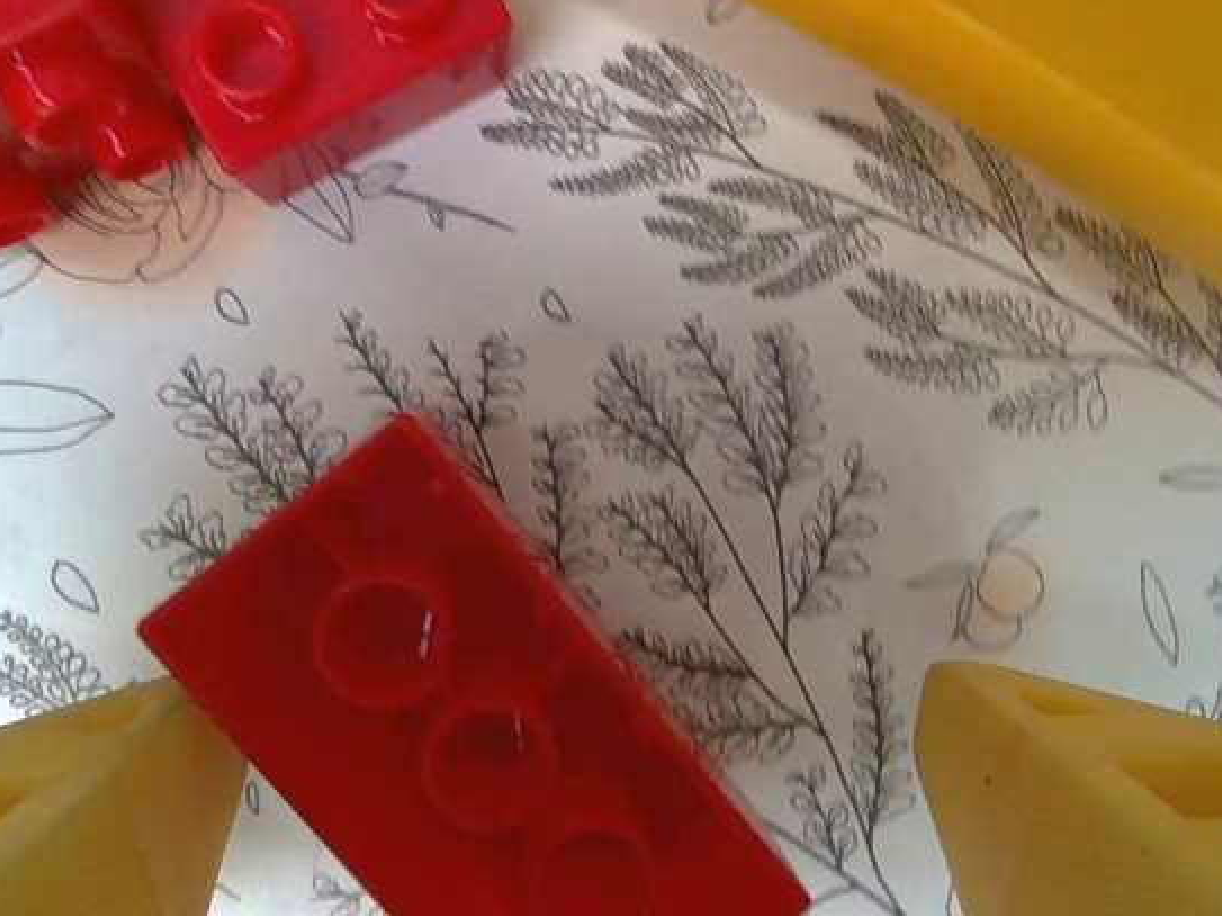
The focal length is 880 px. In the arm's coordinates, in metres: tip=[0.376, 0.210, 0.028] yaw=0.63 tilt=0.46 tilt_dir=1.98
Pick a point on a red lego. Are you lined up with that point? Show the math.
Red lego: at (473, 737)
Going straight down, the gripper lands at: (582, 710)
Error right in the image ≈ -0.012 m
Error up in the image ≈ 0.001 m
Image right, in the arm's axes = (cos(yaw), sin(yaw)) = (cos(0.63), sin(0.63)) = (0.808, 0.589)
Image up, in the arm's axes = (-sin(yaw), cos(yaw)) = (-0.589, 0.808)
Move = error right * image right + error up * image up = -0.012 * (0.808, 0.589) + 0.001 * (-0.589, 0.808) = (-0.010, -0.006) m
New position = tip + move = (0.376, 0.210) + (-0.010, -0.006) = (0.366, 0.204) m
Length of the move = sqrt((-0.010)^2 + (-0.006)^2) = 0.012 m
Lined up (within 0.02 m)? 0.012 < 0.02, so yes
